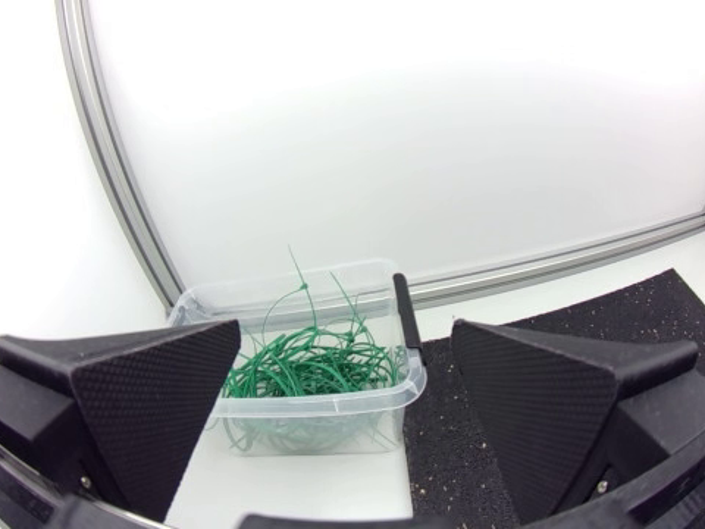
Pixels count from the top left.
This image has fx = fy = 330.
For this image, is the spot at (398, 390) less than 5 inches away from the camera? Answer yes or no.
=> No.
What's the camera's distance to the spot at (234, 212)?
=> 19.0 inches.
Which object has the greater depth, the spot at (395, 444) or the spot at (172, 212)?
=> The spot at (172, 212).
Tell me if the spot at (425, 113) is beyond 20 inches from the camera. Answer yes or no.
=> No.
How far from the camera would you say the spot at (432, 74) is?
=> 14.8 inches.
